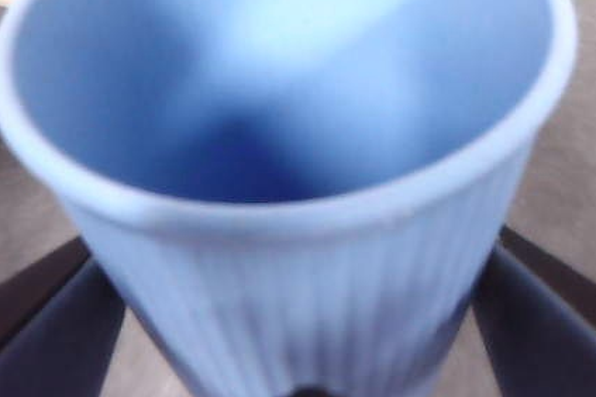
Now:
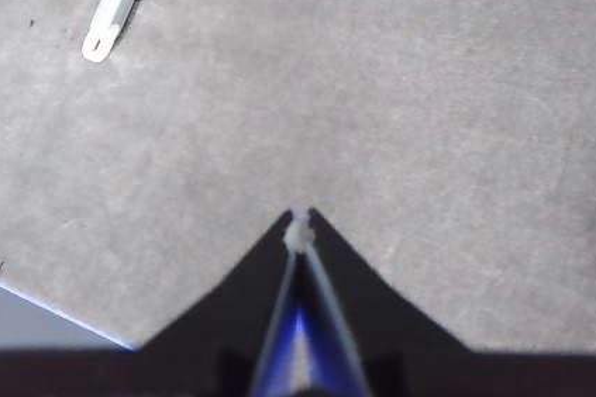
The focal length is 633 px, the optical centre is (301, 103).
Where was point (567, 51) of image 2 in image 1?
out of view
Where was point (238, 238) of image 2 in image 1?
out of view
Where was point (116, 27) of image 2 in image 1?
out of view
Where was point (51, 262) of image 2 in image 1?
out of view
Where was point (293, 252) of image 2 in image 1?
on the gripper
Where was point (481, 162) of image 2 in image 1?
out of view
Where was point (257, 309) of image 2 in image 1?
on the gripper
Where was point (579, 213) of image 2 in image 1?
out of view
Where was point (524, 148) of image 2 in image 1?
out of view
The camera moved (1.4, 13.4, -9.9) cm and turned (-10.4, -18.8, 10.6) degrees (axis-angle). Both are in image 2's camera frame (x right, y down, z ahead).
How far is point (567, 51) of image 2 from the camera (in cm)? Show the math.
In image 1: out of view, so can't triangulate
Estimated depth ≈ 26.1 cm
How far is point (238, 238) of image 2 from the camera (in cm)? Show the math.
In image 1: out of view, so can't triangulate
Estimated depth ≈ 29.8 cm
